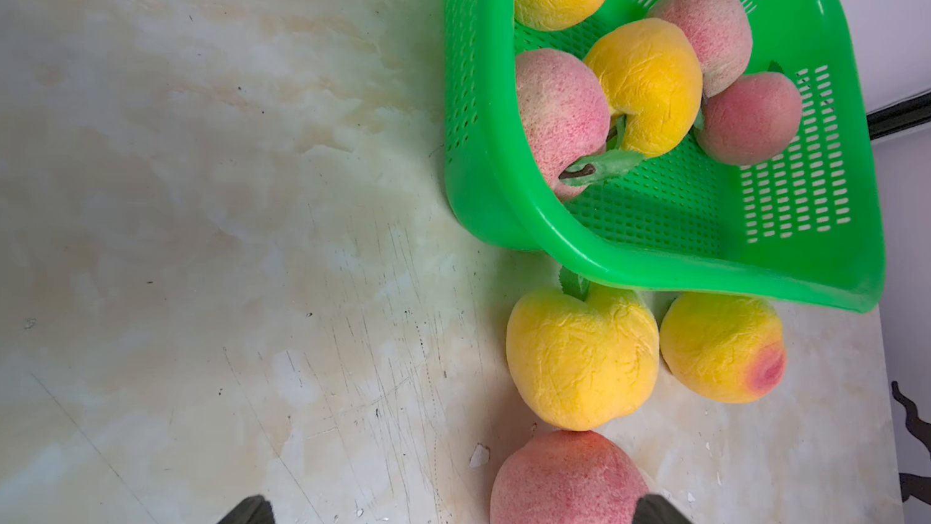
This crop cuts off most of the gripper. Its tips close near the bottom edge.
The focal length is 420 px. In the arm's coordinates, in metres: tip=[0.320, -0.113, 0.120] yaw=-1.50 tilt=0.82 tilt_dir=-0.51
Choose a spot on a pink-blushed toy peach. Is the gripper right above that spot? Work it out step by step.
Pink-blushed toy peach: at (569, 485)
Spot straight below the gripper: (327, 452)
Offset right in the picture ≈ 0.090 m
Offset up in the picture ≈ -0.013 m
Picture right, in the arm's axes = (cos(yaw), sin(yaw)) = (cos(-1.50), sin(-1.50)) = (0.071, -0.997)
Picture up, in the arm's axes = (-sin(yaw), cos(yaw)) = (0.997, 0.071)
Move = offset right × picture right + offset up × picture up = 0.090 × (0.071, -0.997) + (-0.013) × (0.997, 0.071) = (-0.007, -0.091) m
New position = tip + move = (0.320, -0.113) + (-0.007, -0.091) = (0.313, -0.204) m
Distance to move = √((-0.007)² + (-0.091)²) = 0.091 m
Lined up (within 0.02 m)? 0.091 ≥ 0.02, so no
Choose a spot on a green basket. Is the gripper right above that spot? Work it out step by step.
Green basket: at (771, 228)
Spot straight below the gripper: (327, 452)
Offset right in the picture ≈ 0.369 m
Offset up in the picture ≈ 0.148 m
Picture right, in the arm's axes = (cos(yaw), sin(yaw)) = (cos(-1.50), sin(-1.50)) = (0.071, -0.997)
Picture up, in the arm's axes = (-sin(yaw), cos(yaw)) = (0.997, 0.071)
Move = offset right × picture right + offset up × picture up = 0.369 × (0.071, -0.997) + 0.148 × (0.997, 0.071) = (0.174, -0.357) m
New position = tip + move = (0.320, -0.113) + (0.174, -0.357) = (0.494, -0.470) m
Distance to move = √(0.174² + (-0.357)²) = 0.397 m
Lined up (within 0.02 m)? 0.397 ≥ 0.02, so no
